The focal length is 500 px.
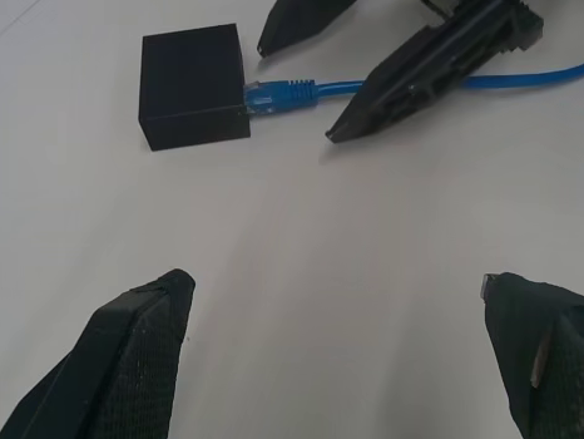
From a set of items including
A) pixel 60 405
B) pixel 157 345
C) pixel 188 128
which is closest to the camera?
pixel 60 405

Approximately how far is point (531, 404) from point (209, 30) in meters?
0.207

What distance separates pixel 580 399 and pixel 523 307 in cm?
1.9

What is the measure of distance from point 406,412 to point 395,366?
0.015 metres

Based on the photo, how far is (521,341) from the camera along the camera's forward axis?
8.2 centimetres

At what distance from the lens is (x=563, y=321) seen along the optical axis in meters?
0.070

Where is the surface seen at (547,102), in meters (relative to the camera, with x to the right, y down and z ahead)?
(0.112, -0.051, 0.217)

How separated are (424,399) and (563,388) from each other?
9.1 cm

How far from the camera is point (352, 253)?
18.8 cm

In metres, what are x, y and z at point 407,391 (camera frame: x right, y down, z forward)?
(0.037, 0.056, 0.156)

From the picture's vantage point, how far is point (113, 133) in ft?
0.747

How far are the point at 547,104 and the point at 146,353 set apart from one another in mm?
207

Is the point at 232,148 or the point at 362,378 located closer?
the point at 362,378

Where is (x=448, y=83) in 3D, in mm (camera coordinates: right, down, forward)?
(59, -52, 191)

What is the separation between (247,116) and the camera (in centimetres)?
21.1

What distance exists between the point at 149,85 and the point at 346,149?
89 millimetres

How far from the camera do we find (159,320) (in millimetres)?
84

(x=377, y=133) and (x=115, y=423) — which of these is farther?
(x=377, y=133)

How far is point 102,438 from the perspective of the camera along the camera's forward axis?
0.197ft

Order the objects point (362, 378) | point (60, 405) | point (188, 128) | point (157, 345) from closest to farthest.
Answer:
1. point (60, 405)
2. point (157, 345)
3. point (362, 378)
4. point (188, 128)

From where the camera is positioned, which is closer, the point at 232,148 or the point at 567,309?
the point at 567,309

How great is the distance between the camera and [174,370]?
9.2 cm

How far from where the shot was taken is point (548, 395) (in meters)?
0.074
